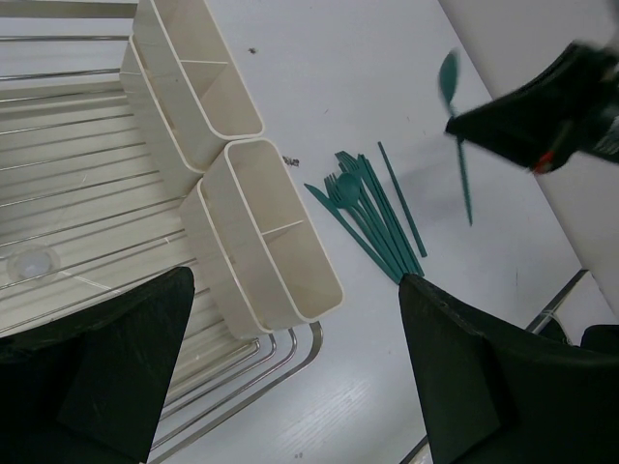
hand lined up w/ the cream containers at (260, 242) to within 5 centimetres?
No.

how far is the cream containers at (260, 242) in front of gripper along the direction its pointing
0.064 metres.

